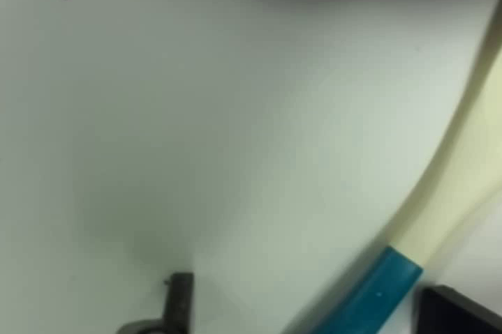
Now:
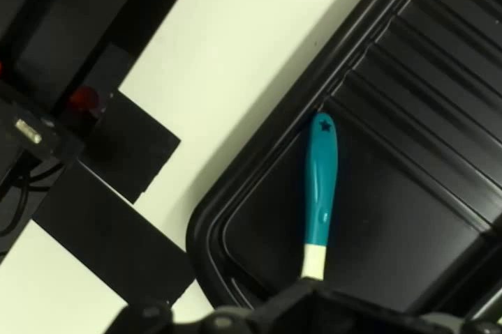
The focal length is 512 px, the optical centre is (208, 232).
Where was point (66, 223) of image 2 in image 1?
out of view
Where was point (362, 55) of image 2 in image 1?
out of view
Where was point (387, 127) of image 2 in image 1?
out of view
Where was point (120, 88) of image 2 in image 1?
out of view
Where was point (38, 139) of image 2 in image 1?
out of view
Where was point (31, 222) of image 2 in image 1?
out of view
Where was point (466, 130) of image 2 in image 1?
out of view
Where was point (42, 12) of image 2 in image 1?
out of view
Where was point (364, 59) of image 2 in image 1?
out of view
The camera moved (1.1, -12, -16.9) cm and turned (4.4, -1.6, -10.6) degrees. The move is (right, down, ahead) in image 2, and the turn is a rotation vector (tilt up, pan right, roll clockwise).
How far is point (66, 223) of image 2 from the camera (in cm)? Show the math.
Same point in image 1: out of view, so can't triangulate
Depth by eye ~ 32.7 cm
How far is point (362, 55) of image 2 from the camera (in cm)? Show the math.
Same point in image 1: out of view, so can't triangulate
Depth by eye ~ 27.4 cm
